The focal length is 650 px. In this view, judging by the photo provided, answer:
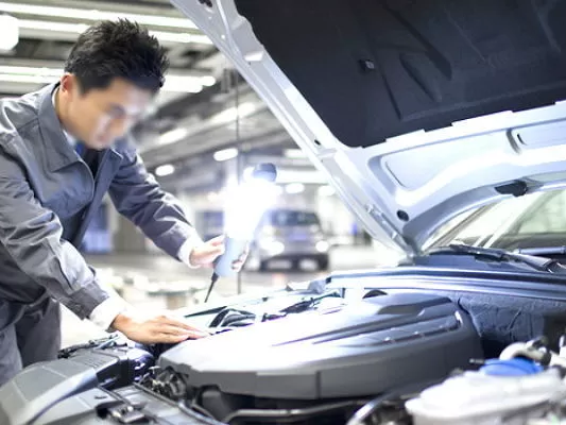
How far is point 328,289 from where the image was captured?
1997 mm

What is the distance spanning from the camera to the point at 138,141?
16.8 feet

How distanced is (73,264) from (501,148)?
3.78 feet

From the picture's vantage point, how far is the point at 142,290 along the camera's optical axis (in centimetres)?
666

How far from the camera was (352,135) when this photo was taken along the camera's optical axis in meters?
1.98

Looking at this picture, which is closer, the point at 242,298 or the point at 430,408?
the point at 430,408

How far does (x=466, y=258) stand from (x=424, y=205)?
0.22 m

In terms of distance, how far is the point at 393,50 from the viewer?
5.25ft

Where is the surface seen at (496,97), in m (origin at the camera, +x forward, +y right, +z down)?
(1.57, 0.51, -0.28)

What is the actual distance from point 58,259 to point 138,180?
0.70 m

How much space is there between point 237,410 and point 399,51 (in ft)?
3.07

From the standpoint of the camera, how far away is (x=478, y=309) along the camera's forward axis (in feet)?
4.99

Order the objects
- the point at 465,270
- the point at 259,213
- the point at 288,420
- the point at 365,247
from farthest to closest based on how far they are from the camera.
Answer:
the point at 365,247 > the point at 259,213 > the point at 465,270 > the point at 288,420

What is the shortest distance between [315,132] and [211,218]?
30.6 ft

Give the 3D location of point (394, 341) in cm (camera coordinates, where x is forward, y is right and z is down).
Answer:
(126, 21, 25)

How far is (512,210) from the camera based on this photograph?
250 cm

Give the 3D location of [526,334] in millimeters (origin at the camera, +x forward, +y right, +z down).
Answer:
(1415, 528, 264)

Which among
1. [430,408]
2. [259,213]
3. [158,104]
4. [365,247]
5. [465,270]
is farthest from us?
[365,247]

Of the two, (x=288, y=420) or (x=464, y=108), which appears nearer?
(x=288, y=420)

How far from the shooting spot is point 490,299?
1514mm

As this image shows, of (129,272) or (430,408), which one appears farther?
(129,272)

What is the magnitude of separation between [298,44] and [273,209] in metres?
9.85

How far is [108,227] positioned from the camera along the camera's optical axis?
1348 centimetres
